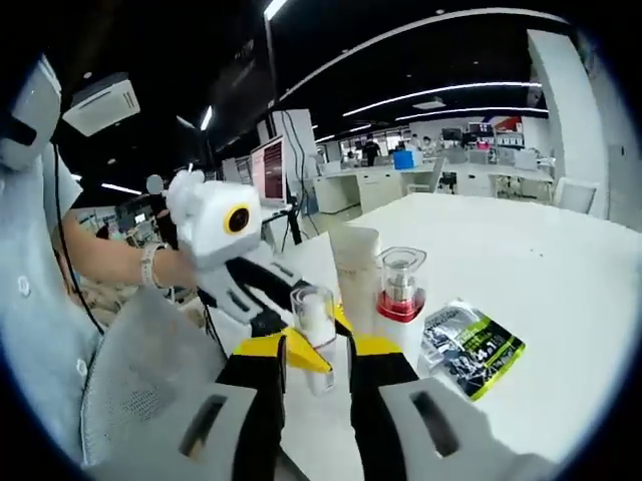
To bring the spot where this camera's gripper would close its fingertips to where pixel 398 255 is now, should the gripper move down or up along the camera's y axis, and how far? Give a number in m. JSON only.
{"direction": "up", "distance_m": 0.044}

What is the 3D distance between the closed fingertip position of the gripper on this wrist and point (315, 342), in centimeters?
3.1

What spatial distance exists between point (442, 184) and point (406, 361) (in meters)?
3.44

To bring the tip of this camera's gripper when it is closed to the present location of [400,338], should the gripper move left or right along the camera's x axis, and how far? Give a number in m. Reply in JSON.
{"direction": "right", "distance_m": 0.059}

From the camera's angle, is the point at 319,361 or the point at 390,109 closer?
the point at 319,361

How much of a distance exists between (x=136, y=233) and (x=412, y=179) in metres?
4.99

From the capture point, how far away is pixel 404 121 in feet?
16.01

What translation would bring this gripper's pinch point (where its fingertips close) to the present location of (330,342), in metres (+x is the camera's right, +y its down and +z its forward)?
(-0.002, 0.022, 0.021)

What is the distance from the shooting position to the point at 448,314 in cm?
27.3

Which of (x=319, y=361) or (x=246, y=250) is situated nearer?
(x=319, y=361)

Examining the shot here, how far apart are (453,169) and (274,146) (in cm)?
230.7

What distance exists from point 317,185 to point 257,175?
3.05 meters

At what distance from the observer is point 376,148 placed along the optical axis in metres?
4.39

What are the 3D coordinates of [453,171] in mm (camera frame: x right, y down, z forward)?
(1500, -768, 1914)

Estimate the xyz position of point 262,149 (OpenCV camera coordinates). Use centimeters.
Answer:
(-22.3, -35.9, 75.9)

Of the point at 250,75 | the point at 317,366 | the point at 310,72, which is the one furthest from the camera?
the point at 310,72

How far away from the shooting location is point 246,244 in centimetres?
19.3

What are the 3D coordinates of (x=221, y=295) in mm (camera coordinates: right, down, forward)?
(-79, 44, 155)

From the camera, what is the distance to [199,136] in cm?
141.0

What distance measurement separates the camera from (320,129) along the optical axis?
192.61 inches

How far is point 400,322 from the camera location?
152 mm

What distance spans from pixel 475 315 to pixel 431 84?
490.2 cm

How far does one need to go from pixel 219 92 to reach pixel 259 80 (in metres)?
0.43

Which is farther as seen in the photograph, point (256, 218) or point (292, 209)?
point (292, 209)

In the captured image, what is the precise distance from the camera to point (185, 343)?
0.817ft

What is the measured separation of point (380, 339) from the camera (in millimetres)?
94

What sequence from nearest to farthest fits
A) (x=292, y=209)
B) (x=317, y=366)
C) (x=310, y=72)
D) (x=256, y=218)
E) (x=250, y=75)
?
(x=317, y=366) → (x=256, y=218) → (x=250, y=75) → (x=292, y=209) → (x=310, y=72)
